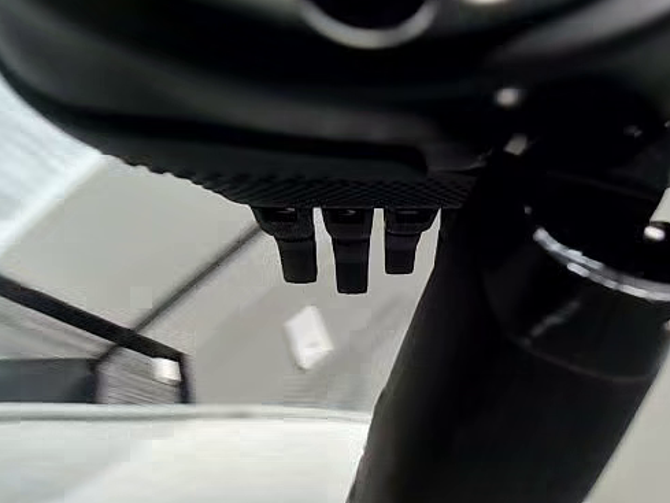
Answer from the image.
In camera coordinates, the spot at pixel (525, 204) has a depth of 6.1 centimetres.
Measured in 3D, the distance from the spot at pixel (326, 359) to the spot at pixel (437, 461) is 85.4 centimetres.
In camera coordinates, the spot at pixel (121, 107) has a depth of 6.0 centimetres.
